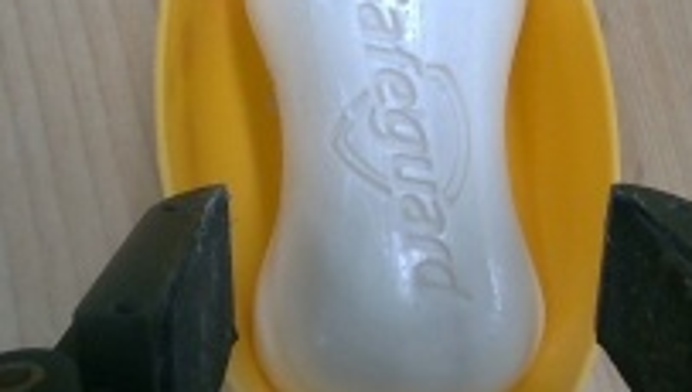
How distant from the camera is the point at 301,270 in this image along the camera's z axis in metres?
0.135

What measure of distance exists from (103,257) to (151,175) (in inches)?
0.84

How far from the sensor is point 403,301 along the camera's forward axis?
13.3 centimetres

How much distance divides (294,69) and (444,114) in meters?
0.029

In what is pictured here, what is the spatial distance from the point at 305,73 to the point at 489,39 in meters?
0.036

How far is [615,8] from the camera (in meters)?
0.190

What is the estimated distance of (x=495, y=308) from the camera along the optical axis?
135 millimetres

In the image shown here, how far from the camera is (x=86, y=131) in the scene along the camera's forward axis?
170 millimetres

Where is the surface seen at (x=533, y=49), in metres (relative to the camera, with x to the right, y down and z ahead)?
(0.043, -0.033, 0.168)

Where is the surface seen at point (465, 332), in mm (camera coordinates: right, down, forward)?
(22, 25, 133)

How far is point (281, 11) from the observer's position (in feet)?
0.462

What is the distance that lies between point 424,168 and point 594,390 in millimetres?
80

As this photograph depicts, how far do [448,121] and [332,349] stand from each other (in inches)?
1.86

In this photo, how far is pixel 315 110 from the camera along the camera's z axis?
13.9cm

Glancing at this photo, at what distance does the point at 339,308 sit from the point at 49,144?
82 mm

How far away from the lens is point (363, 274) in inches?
5.26

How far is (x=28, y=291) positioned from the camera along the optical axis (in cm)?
16.5

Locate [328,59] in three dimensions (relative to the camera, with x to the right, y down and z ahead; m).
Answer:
(-0.003, -0.025, 0.138)
